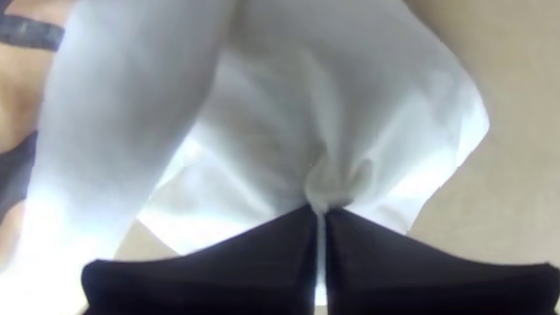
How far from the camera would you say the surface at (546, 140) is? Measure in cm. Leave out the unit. 14
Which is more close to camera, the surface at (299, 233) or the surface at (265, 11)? surface at (299, 233)
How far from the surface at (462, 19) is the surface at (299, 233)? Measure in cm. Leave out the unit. 13
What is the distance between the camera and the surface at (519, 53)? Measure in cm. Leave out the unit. 14
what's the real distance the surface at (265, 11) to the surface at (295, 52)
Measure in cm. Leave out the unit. 2
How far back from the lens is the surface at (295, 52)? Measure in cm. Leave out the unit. 12
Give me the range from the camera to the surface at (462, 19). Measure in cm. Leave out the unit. 13
